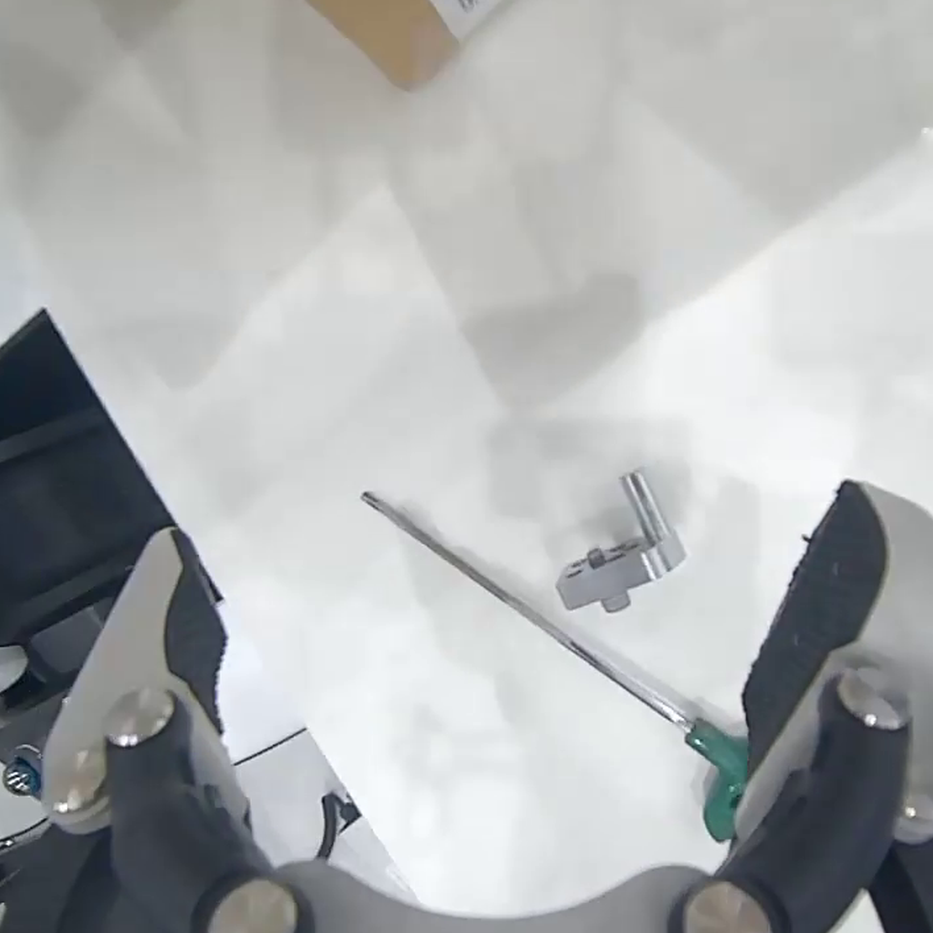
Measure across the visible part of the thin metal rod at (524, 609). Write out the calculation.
True size ≈ 15.2 cm
Opposite edges: (362, 497), (692, 725)
Size in pixels = √((692 - 362)² + (725 - 497)²) = 401 px
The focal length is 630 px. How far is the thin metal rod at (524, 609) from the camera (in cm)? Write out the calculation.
Depth = focal length · true size / size in pixels = 630 · 15.2 / 401 = 23.9 cm
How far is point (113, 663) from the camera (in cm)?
9.1
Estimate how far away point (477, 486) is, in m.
0.236
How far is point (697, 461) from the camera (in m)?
0.214
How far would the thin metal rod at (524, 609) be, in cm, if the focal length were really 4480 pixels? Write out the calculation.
Depth = focal length · true size / size in pixels = 4480 · 15.2 / 401 = 169.8 cm
